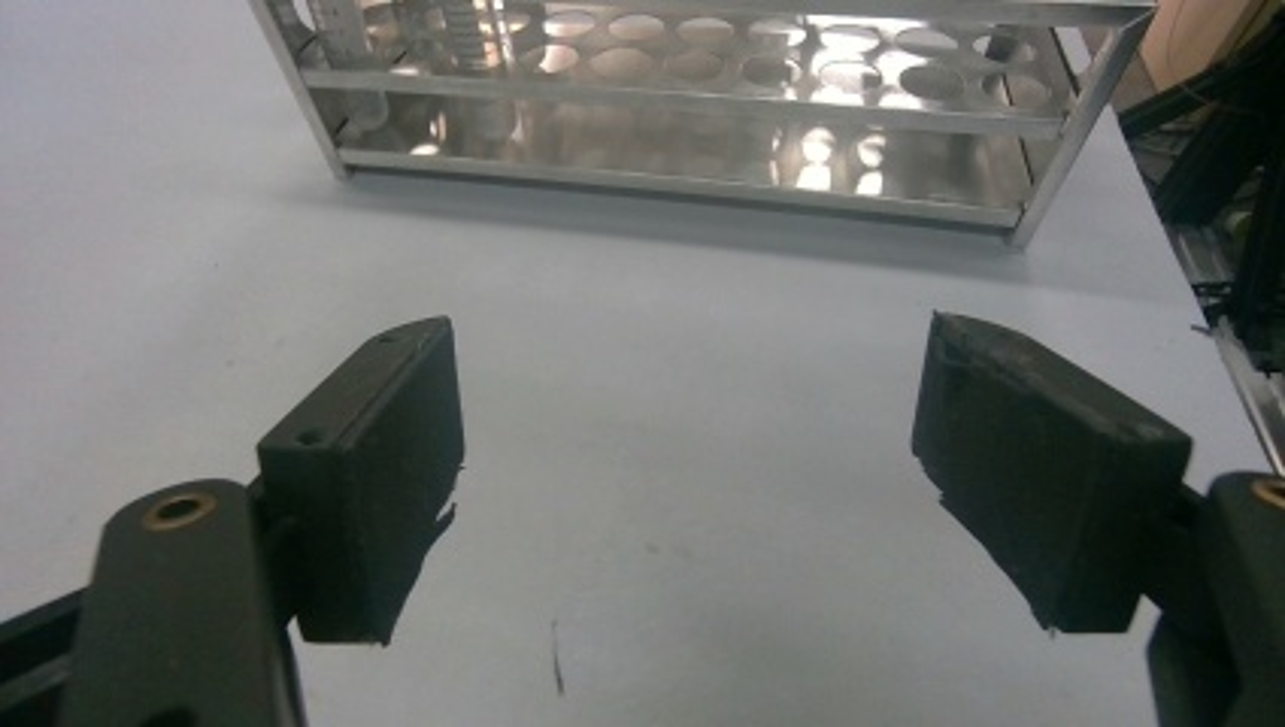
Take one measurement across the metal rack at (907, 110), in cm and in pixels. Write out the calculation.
Real span ≈ 24.0 cm
Edge pixels: (310, 122), (1092, 122)
Apparent span = 1092 − 310 = 782 px
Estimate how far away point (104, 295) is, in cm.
20.9
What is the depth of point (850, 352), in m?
0.184
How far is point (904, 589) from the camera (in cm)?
14.3
